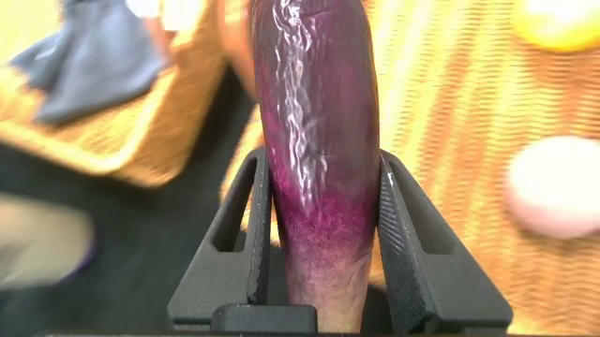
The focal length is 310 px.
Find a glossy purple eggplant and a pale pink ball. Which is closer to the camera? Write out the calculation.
Glossy purple eggplant: at (319, 139), depth: about 9.7 cm
Pale pink ball: at (558, 183), depth: about 18.9 cm
Depths: 9.7 < 18.9
Answer: glossy purple eggplant
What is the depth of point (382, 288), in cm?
23.6
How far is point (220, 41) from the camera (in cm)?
28.1
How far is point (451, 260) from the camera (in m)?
0.079
